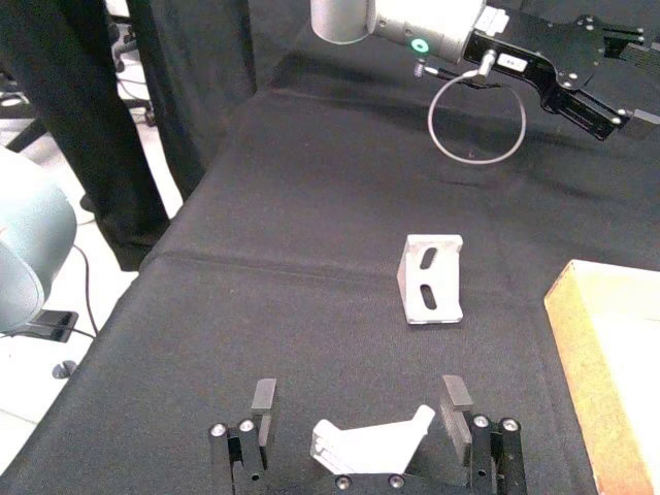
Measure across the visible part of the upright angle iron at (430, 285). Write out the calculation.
Physical size ≈ 5.6 cm
Edges: (430, 234), (430, 323)
Size in pixels = 323 − 234 = 89 px
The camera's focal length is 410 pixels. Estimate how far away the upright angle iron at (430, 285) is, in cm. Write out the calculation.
Depth = focal length × physical size / size in pixels = 410 × 5.6 / 89 = 25.8 cm
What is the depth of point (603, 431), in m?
0.20
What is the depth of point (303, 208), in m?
0.33
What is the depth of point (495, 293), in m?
0.28
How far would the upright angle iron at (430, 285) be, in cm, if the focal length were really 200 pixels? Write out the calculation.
Depth = focal length × physical size / size in pixels = 200 × 5.6 / 89 = 12.6 cm
